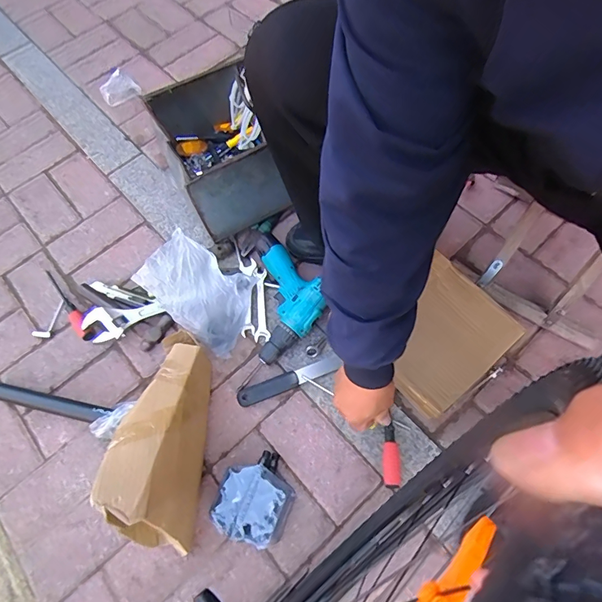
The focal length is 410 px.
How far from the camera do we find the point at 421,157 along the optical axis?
1.043 ft

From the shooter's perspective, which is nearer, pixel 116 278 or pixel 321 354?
pixel 321 354

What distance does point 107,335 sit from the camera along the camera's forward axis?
29.45 inches

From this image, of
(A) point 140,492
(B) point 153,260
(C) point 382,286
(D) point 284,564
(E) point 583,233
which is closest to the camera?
(C) point 382,286

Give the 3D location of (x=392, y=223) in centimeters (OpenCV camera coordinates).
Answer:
(8.3, -7.0, 37.4)

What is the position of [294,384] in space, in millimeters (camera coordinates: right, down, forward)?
(-11, 145, 720)

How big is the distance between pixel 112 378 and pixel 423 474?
55.3cm

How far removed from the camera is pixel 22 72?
1083 mm

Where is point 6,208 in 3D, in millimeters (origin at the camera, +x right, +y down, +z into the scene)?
(-655, -205, 918)

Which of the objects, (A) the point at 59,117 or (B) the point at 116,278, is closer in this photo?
(B) the point at 116,278

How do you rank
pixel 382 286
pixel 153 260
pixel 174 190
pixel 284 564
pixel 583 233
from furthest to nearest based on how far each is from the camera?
pixel 174 190
pixel 583 233
pixel 153 260
pixel 284 564
pixel 382 286

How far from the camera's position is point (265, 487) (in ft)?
2.021

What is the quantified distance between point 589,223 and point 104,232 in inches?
33.88

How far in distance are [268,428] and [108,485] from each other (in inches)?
10.52

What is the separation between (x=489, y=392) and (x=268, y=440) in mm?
383

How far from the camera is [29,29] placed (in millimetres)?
1143

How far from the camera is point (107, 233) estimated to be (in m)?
0.887

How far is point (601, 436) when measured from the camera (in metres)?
0.092

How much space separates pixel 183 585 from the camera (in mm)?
593

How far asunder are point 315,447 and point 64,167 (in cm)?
84.8

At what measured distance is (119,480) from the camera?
50.2 centimetres

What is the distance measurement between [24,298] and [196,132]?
1.656ft

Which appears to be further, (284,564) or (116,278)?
(116,278)
